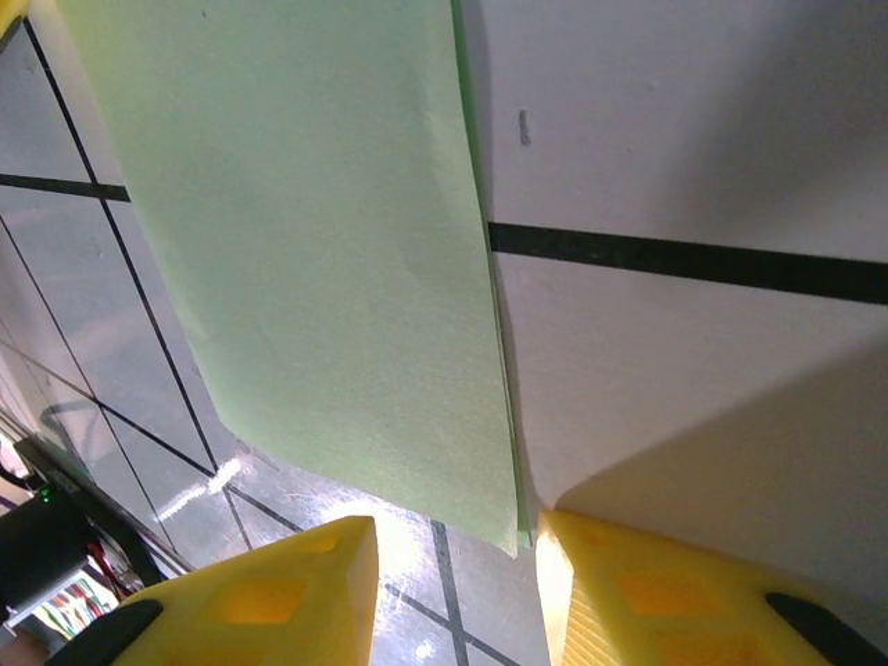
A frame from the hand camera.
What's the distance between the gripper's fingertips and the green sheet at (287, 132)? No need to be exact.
7cm.
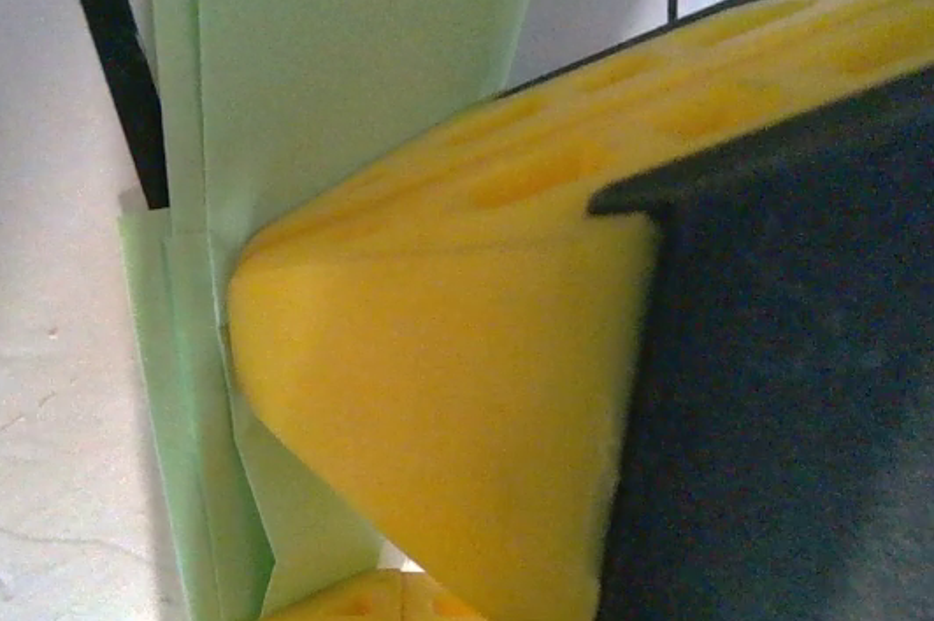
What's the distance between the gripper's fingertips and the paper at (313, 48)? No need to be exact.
7cm.
